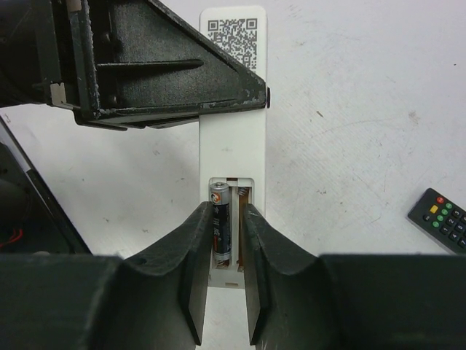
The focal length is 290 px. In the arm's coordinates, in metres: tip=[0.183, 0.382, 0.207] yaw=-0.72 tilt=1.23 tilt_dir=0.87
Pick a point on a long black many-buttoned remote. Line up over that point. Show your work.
Long black many-buttoned remote: pixel (435, 214)
Where the gripper would land: (226, 211)
Gap right in the picture: about 0.238 m
Gap up in the picture: about 0.038 m
Picture right, in the arm's axes = (cos(yaw), sin(yaw)) = (cos(-0.72), sin(-0.72)) = (0.752, -0.659)
Picture up, in the arm's axes = (-sin(yaw), cos(yaw)) = (0.659, 0.752)
Move = gap right * picture right + gap up * picture up = 0.238 * (0.752, -0.659) + 0.038 * (0.659, 0.752) = (0.204, -0.128) m
New position = tip + move = (0.183, 0.382) + (0.204, -0.128) = (0.387, 0.254) m
Length of the move = sqrt(0.204^2 + (-0.128)^2) = 0.241 m
Lined up already (within 0.02 m)? 0.241 >= 0.02, so no
